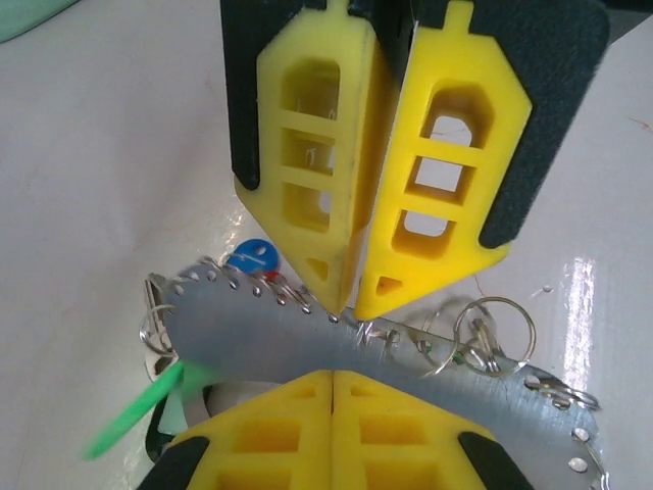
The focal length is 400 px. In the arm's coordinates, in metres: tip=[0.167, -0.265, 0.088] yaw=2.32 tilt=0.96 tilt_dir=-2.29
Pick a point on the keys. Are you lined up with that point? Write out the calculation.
Keys: at (250, 256)
Spot straight below the gripper: (360, 422)
Error right in the picture ≈ -0.049 m
Error up in the picture ≈ 0.073 m
Picture right, in the arm's axes = (cos(yaw), sin(yaw)) = (cos(2.32), sin(2.32)) = (-0.681, 0.732)
Picture up, in the arm's axes = (-sin(yaw), cos(yaw)) = (-0.732, -0.681)
Move = error right · picture right + error up · picture up = -0.049 · (-0.681, 0.732) + 0.073 · (-0.732, -0.681) = (-0.020, -0.086) m
Target = tip + move = (0.167, -0.265) + (-0.020, -0.086) = (0.147, -0.351) m
Distance to move = √((-0.020)² + (-0.086)²) = 0.088 m
Lined up (within 0.02 m)? 0.088 ≥ 0.02, so no
